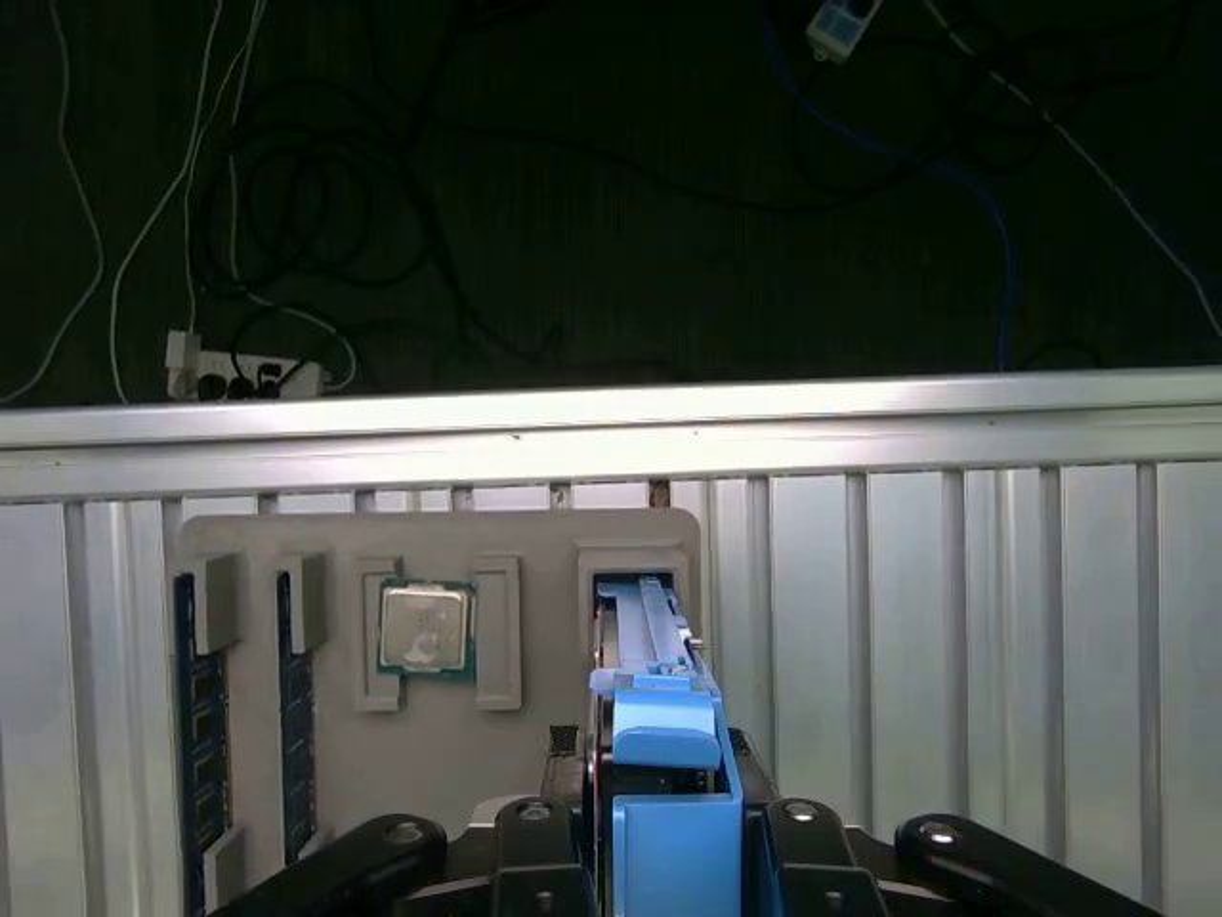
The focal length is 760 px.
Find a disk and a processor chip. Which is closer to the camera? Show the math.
Disk: at (669, 824), depth ≈ 11.5 cm
Processor chip: at (422, 627), depth ≈ 28.8 cm
Compare the depths: 11.5 < 28.8
Closer: disk
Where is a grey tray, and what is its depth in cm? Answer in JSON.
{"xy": [518, 545], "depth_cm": 29.9}
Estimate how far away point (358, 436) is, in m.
0.305
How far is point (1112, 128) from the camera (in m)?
1.124
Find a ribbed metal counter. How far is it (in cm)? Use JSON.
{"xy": [955, 633], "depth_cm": 30.8}
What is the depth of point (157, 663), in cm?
30.8
